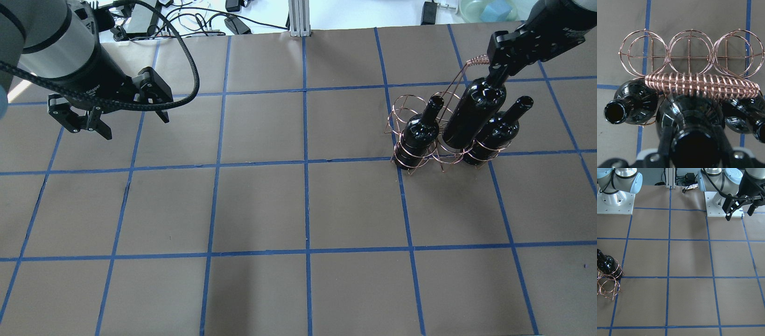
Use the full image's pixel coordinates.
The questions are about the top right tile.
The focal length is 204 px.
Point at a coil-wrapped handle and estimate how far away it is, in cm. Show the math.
Location: (702, 84)
Endpoints: (645, 83), (760, 89)
Size in the image = √((760 − 645)² + (89 − 83)²) = 115 px
True size ≈ 9.4 cm
Depth = focal length × true size ÷ size in the image = 204 × 9.4 ÷ 115 = 16.7 cm
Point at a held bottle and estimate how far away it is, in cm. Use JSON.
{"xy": [695, 134], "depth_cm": 11.9}
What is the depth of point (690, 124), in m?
0.130
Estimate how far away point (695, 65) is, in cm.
48.2
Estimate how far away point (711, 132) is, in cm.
12.5
